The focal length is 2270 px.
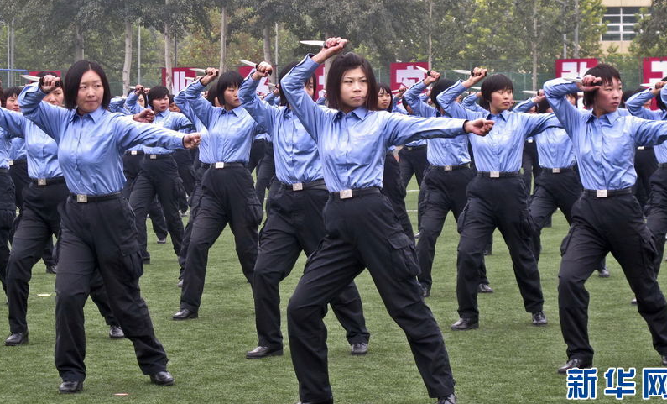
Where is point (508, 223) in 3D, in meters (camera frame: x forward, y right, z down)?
(18.09, 1.40, 0.17)

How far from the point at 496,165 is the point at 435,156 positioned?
3753 millimetres

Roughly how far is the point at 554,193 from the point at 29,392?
9.71 meters

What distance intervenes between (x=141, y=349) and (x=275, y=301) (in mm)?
2243

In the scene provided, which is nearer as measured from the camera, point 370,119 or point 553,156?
point 370,119

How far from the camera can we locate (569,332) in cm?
1477

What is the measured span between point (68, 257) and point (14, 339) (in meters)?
3.32

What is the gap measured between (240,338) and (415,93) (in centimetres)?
531

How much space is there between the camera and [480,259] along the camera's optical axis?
1817cm

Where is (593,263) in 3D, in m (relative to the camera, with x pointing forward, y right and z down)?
(14.77, 1.69, 0.40)

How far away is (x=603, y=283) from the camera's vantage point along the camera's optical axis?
23.4 meters

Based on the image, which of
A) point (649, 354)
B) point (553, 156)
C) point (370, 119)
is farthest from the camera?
point (553, 156)

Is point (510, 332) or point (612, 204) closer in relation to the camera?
point (612, 204)

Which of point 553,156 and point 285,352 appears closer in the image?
point 285,352

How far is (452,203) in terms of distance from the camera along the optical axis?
71.2 feet

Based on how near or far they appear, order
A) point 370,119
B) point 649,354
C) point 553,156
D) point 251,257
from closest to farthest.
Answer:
point 370,119
point 649,354
point 251,257
point 553,156

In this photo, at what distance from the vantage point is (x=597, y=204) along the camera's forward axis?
48.1 ft

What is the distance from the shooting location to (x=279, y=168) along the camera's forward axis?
54.2 ft

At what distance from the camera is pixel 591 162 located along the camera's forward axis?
14.8 metres

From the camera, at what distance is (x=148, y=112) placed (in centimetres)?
1530

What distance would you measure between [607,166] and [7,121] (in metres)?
4.61

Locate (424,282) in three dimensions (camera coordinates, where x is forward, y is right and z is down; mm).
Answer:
(21668, 873, 769)

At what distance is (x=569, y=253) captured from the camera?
14884mm
